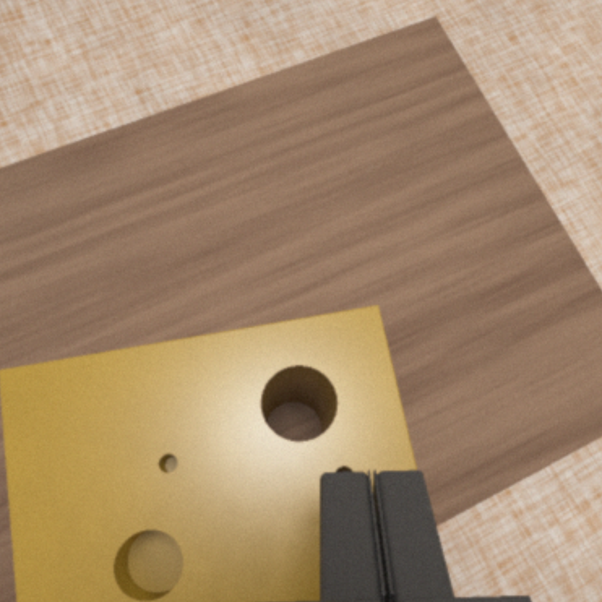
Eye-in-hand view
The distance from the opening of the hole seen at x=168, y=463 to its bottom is 0.011m.
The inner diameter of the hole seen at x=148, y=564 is 0.019m.
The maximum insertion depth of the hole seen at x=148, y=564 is 0.016m.
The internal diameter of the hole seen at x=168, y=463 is 0.006m.
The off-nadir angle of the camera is 19 degrees.
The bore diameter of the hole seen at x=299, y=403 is 0.024m.
